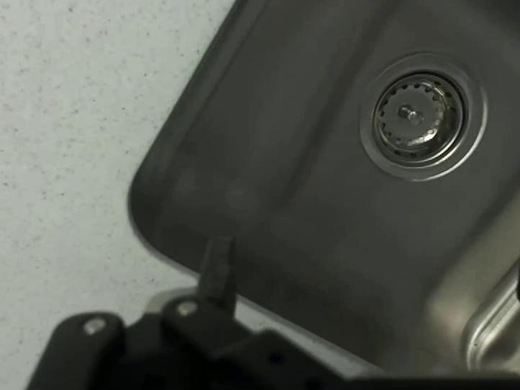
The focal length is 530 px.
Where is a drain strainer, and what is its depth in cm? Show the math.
Location: (423, 122)
Edge pixels: (371, 159), (470, 76)
Span in the image = √((470 − 371)² + (159 − 76)²) = 129 px
Physical span ≈ 11.1 cm
Distance = focal length × physical span / span in the image = 530 × 11.1 / 129 = 45.6 cm
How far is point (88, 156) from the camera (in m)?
0.319
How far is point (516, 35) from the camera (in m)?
0.403
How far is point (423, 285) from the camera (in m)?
0.520
